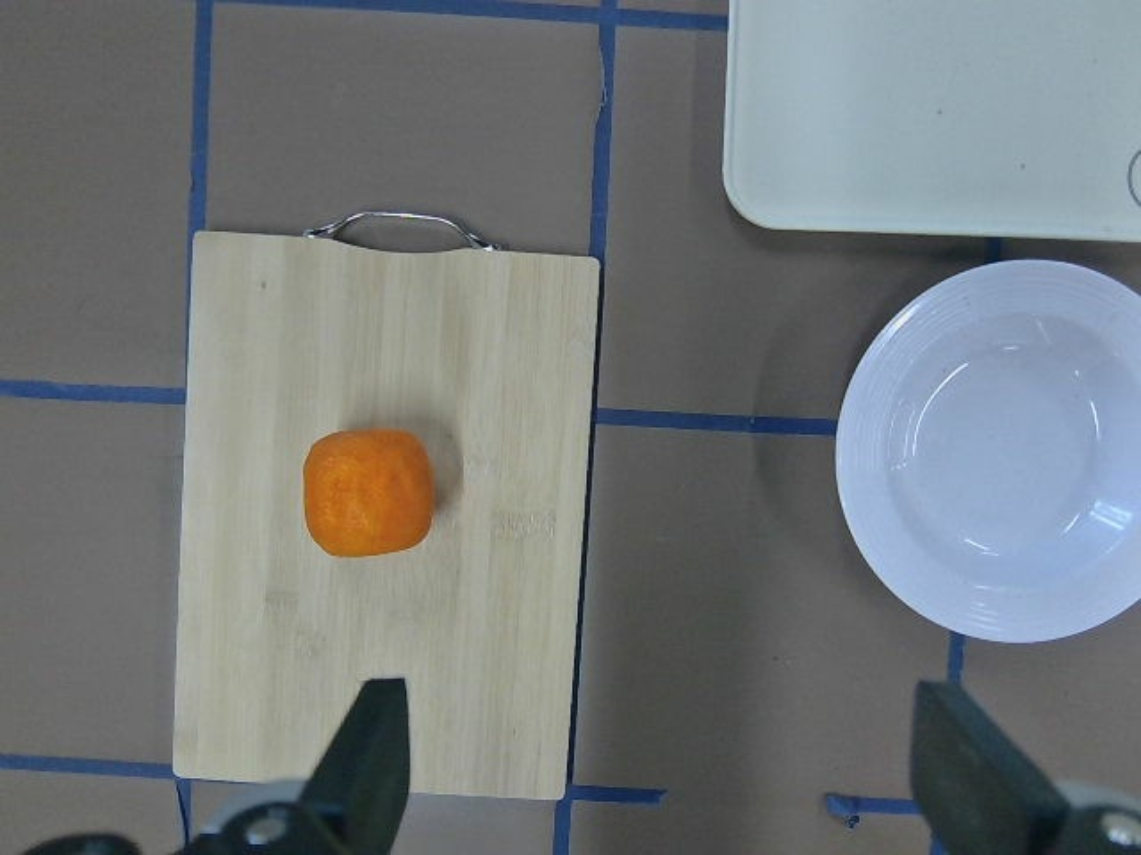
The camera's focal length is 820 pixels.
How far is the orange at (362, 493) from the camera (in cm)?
44.9
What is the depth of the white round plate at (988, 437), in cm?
48.9
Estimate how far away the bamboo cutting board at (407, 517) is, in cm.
50.4
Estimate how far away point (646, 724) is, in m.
0.524
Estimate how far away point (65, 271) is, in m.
0.502
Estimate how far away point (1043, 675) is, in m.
0.525
